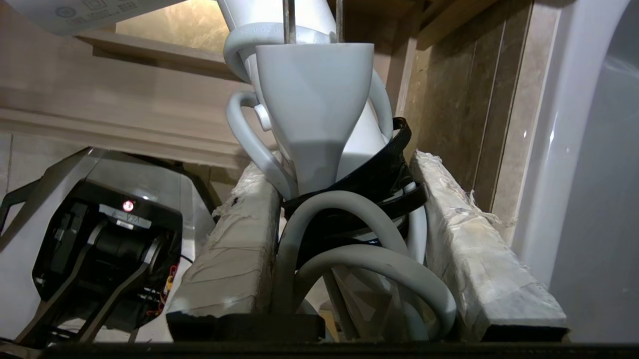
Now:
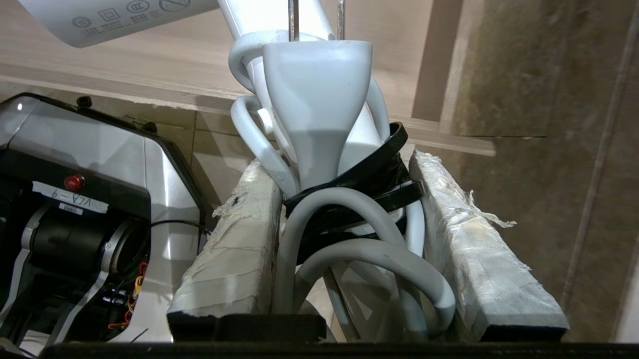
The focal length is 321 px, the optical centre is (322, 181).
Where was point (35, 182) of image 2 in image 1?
[101, 205]
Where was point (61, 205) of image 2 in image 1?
[118, 222]
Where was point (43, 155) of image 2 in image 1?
[108, 186]
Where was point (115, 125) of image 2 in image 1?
[159, 165]
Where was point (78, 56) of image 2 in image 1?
[138, 118]
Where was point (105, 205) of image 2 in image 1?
[149, 222]
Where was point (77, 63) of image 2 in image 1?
[136, 123]
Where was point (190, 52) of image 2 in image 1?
[215, 116]
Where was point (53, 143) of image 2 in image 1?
[116, 178]
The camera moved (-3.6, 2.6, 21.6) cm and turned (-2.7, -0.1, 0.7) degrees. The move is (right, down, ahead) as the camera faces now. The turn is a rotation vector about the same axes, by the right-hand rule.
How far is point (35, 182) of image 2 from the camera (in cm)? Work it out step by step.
Match in image 1: (101, 205)
Lens distortion: small
Corrected for the turn = (101, 205) rotated by (2.7, 0.1, -0.7) degrees = (103, 192)
Parallax in x = 103 - 35 = 68 px
Pixels from centre = 103 - 322 = -219 px
Depth = (focal length × move right - pixels from centre × move ahead) / parallax = (321 × (-3.6) - (-219) × 21.6) / 68 = (-1155.6 - (-4730.4)) / 68 = 3574.8 / 68 = 52.6 cm
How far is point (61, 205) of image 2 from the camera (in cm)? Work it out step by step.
Match in image 1: (118, 222)
Lens distortion: small
Corrected for the turn = (118, 222) rotated by (2.7, 0.1, -0.7) degrees = (120, 209)
Parallax in x = 120 - 61 = 59 px
Pixels from centre = 120 - 322 = -202 px
Depth = (focal length × move right - pixels from centre × move ahead) / parallax = (321 × (-3.6) - (-202) × 21.6) / 59 = (-1155.6 - (-4363.2)) / 59 = 3207.6 / 59 = 54.4 cm
